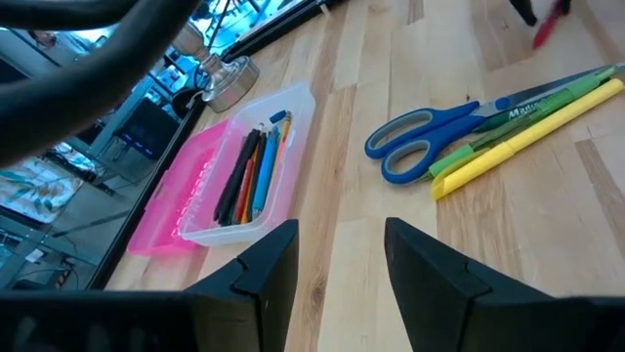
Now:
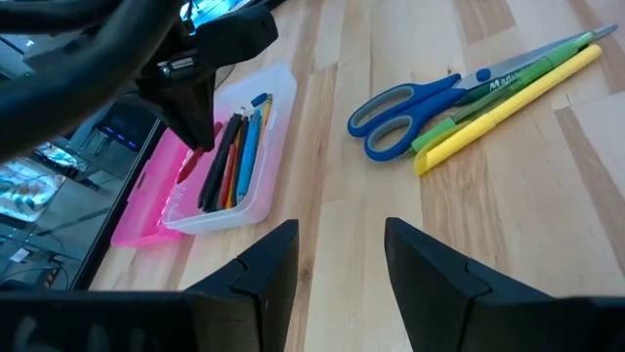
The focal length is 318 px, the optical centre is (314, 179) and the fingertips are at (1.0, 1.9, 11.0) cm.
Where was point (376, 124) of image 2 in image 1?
[393, 147]
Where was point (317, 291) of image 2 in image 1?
[330, 311]
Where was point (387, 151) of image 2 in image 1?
[404, 174]
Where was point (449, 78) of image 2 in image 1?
[468, 105]
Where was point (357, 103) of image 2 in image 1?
[375, 125]
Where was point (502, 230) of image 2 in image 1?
[520, 260]
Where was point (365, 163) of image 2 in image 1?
[382, 185]
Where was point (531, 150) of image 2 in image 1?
[551, 180]
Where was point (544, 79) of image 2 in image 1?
[565, 110]
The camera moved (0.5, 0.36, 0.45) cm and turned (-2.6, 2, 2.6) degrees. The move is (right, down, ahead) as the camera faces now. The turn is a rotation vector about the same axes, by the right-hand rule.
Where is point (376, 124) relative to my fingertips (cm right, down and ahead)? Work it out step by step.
Same point in image 1: (393, 147)
Lens distortion: small
With the camera's turn undone = (393, 147) rotated by (2.6, -2, -2.6) degrees = (380, 129)
Disparity in y = 129 - 124 = 5 px, too small to triangulate
Depth: about 27.9 cm
Right of the camera = (x - centre x) * depth / focal length = (376 - 314) * 27.9 / 318 = 5.4 cm
Down from the camera = (y - centre y) * depth / focal length = (124 - 179) * 27.9 / 318 = -4.8 cm
Offset = (right, down, depth) - fingertips = (5.4, -4.8, 27.9) - (1.0, 1.9, 11.0) = (4.4, -6.7, 16.9) cm
Would the fingertips close on that exact spot? no
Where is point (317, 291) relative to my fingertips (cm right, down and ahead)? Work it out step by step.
Same point in image 1: (330, 311)
Lens distortion: small
With the camera's turn undone = (330, 311) rotated by (2.6, -2, -2.6) degrees = (324, 294)
Disparity in x = 324 - 317 = 7 px, too small to triangulate
Depth: about 23.4 cm
Right of the camera = (x - centre x) * depth / focal length = (317 - 314) * 23.4 / 318 = 0.2 cm
Down from the camera = (y - centre y) * depth / focal length = (291 - 179) * 23.4 / 318 = 8.2 cm
Offset = (right, down, depth) - fingertips = (0.2, 8.2, 23.4) - (1.0, 1.9, 11.0) = (-0.8, 6.3, 12.4) cm
Would the fingertips close on that exact spot? no
